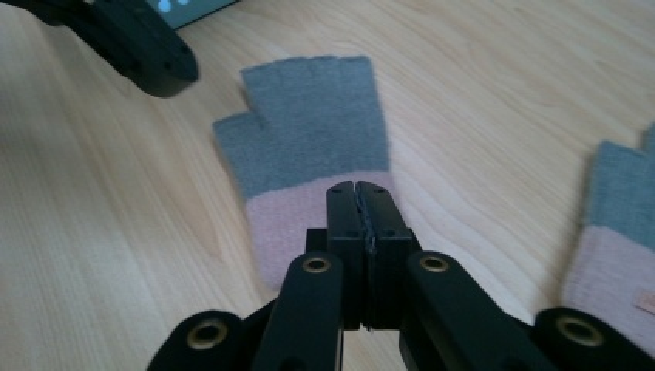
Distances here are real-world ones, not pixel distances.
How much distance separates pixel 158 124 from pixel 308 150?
0.107 m

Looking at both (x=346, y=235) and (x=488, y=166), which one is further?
(x=488, y=166)

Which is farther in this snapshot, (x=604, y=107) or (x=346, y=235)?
(x=604, y=107)

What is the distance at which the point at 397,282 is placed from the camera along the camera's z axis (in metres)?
0.074

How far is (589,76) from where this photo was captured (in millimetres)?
240

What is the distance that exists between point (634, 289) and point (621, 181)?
0.059m

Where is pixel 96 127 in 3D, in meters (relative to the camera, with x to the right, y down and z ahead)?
(-0.156, -0.039, 0.226)

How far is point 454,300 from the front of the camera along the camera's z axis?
5.8 cm

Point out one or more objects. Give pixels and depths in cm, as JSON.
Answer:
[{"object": "glove", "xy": [309, 125], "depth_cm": 21.2}]

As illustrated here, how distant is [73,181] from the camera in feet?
0.681

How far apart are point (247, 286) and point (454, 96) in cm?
18.3

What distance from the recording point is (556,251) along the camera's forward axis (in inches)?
7.24

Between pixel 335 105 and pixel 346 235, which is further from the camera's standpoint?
pixel 335 105

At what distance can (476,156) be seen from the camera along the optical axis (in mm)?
212

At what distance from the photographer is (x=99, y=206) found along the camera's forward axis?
199 mm

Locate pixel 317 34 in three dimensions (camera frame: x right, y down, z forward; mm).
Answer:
(-7, -118, 264)

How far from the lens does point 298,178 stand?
19.3 centimetres

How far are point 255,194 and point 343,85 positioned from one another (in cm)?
9.8
